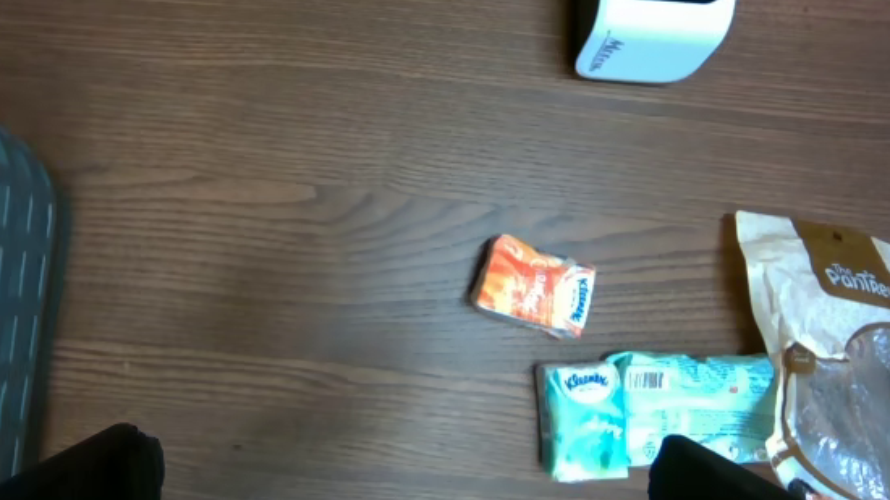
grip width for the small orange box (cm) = 5
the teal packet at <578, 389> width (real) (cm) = 5
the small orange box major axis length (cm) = 7
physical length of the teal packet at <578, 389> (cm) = 8
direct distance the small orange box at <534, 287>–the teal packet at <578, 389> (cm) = 7
